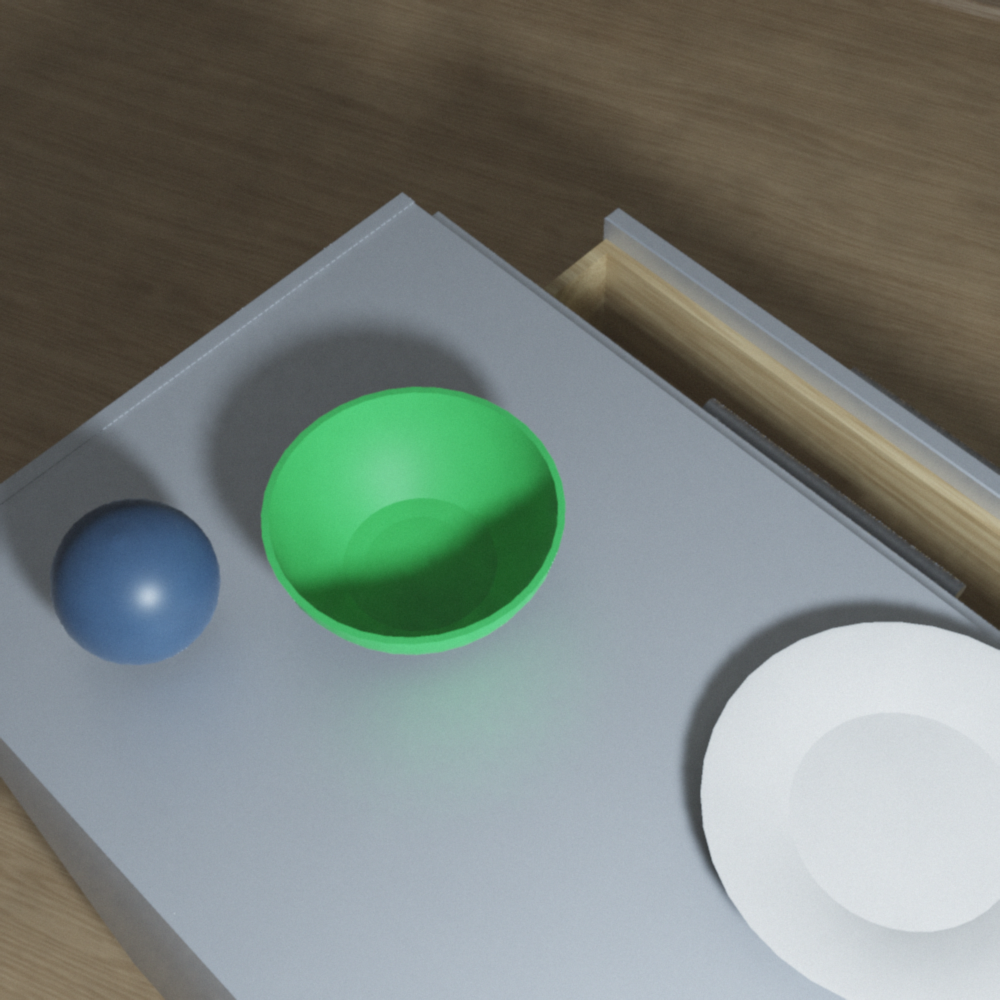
nearer item, the bowl @ 413,519 vs the point at 160,985:
the bowl @ 413,519
nearer item, the point at 615,68 vs the point at 739,972:
the point at 739,972
the ball @ 135,581 depth estimate:
62 cm
3D dist the ball @ 135,581 to the point at 883,888:
31 cm
spatial distance the bowl @ 413,519 to the point at 971,805:
26 cm
